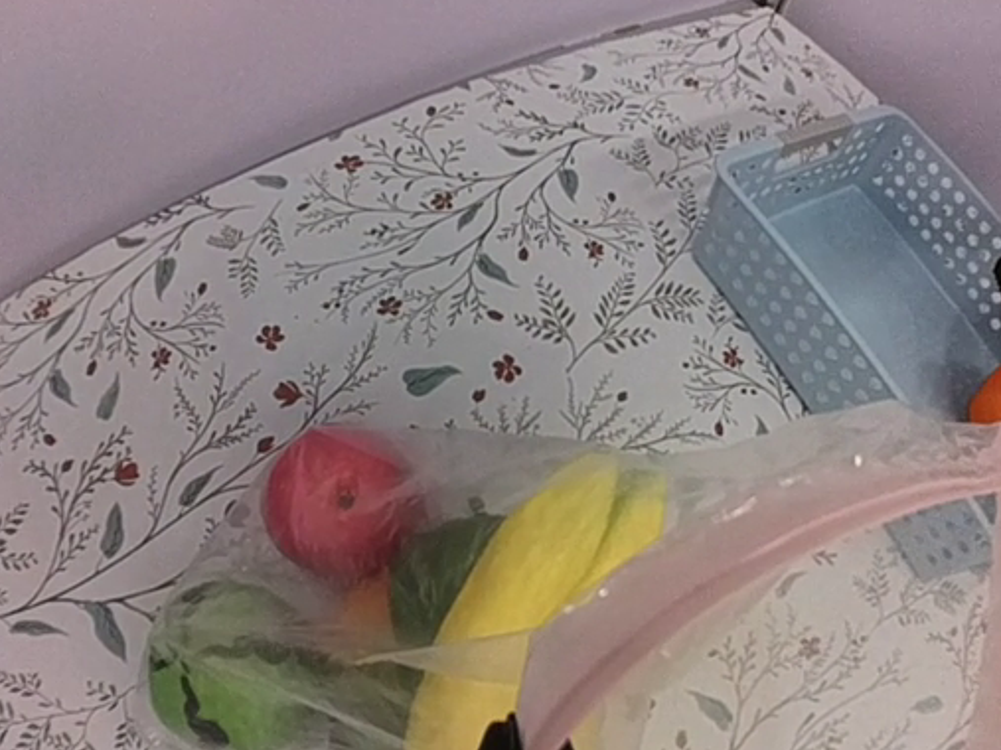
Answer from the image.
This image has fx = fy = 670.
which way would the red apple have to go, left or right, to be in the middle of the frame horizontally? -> Right
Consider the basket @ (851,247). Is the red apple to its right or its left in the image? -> Left
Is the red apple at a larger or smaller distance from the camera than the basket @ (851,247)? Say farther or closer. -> Closer
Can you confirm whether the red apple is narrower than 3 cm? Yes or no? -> No
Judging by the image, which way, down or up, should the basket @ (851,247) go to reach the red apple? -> Down
